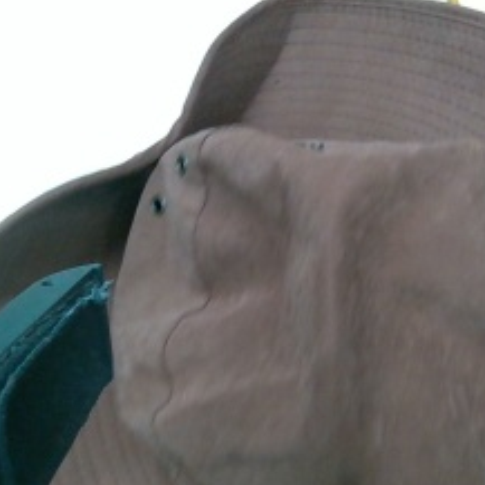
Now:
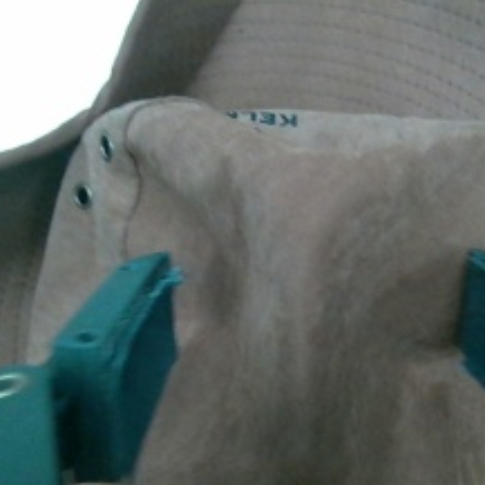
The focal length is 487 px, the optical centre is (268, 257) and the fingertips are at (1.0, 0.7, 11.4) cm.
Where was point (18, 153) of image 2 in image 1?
[106, 174]
